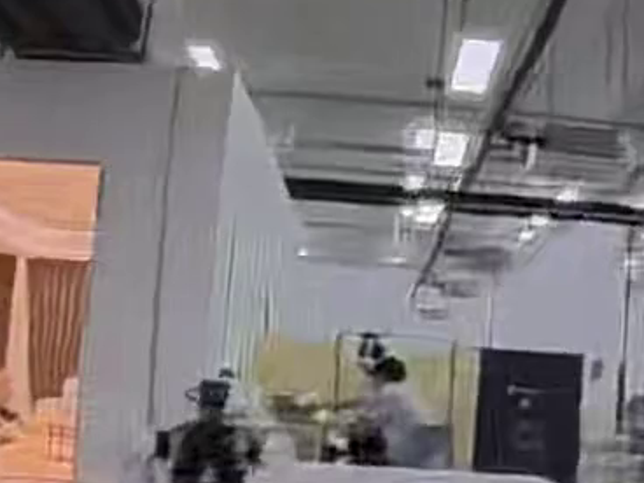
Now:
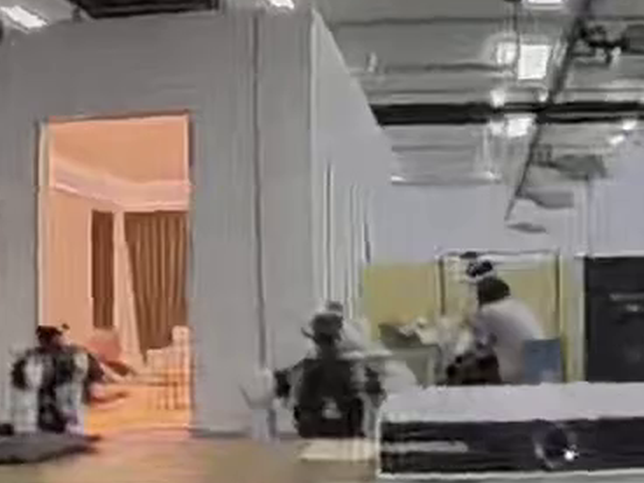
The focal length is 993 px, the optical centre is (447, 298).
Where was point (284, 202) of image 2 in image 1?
[187, 263]
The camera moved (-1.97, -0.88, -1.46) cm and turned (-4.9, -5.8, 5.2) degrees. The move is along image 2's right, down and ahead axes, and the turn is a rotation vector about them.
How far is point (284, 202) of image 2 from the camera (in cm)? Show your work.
In image 1: (187, 263)
Lens distortion: small
With the camera's turn undone = (187, 263) rotated by (4.9, 5.8, -5.2) degrees = (285, 198)
Disparity in y = 198 - 202 = -4 px, too small to triangulate
Depth: about 662.2 cm
